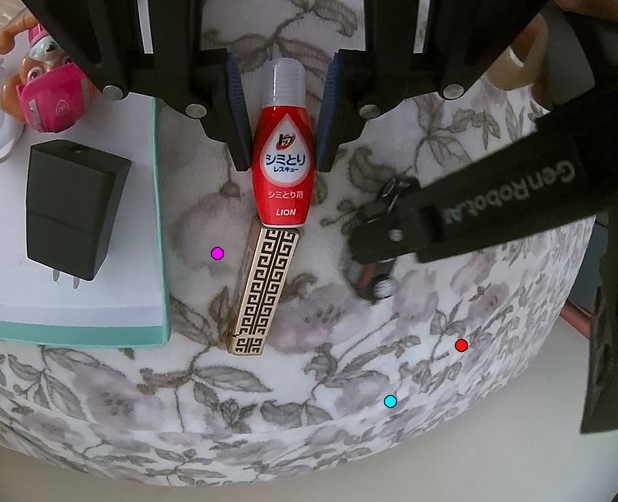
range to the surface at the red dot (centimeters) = 28.2
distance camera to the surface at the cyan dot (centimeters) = 26.6
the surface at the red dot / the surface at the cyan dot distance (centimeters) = 10.5
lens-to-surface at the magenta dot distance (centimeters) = 13.7
